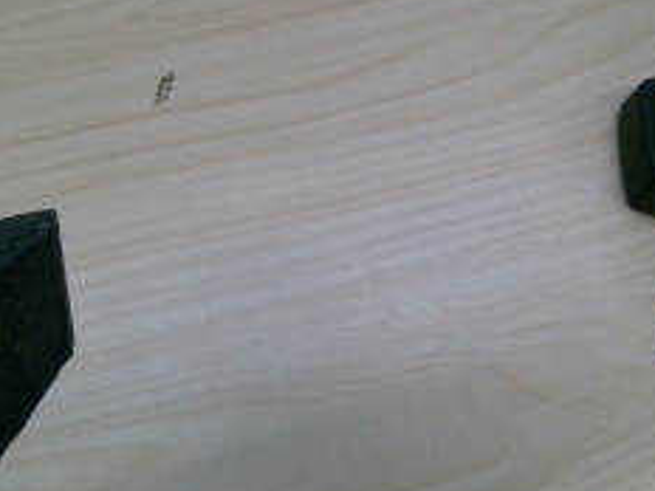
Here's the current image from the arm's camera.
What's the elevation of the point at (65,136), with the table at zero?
0.0 cm
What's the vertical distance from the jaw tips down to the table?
6.4 cm
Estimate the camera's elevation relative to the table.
16.7 cm
